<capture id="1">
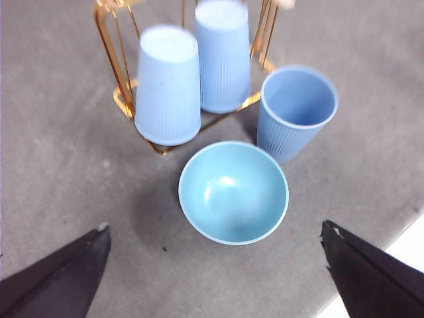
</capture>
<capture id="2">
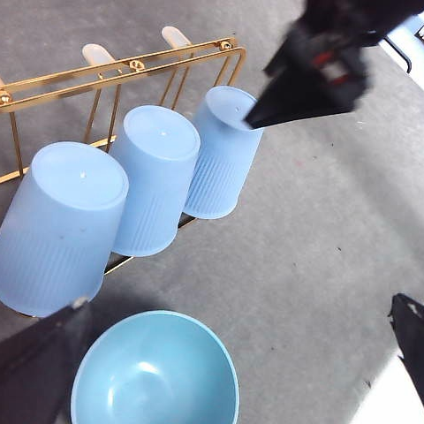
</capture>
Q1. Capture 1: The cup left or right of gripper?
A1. right

